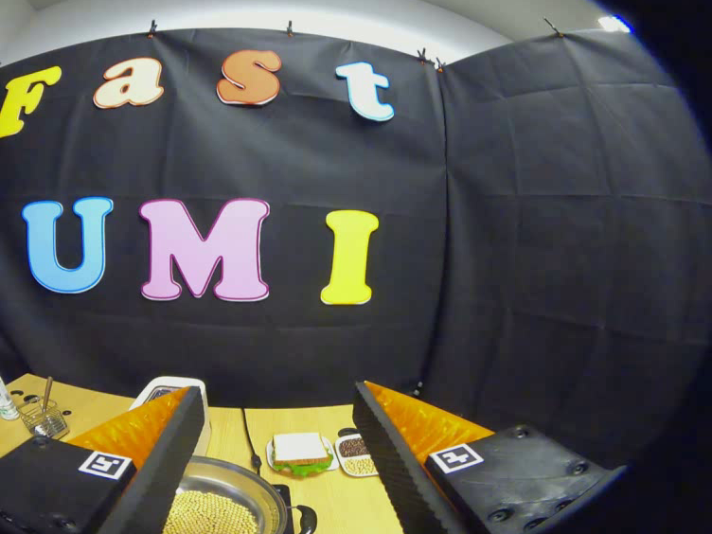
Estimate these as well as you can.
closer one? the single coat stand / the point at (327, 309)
no single coat stand visible

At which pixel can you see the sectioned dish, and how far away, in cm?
(357, 455), 55.2 cm

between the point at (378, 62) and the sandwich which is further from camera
the point at (378, 62)

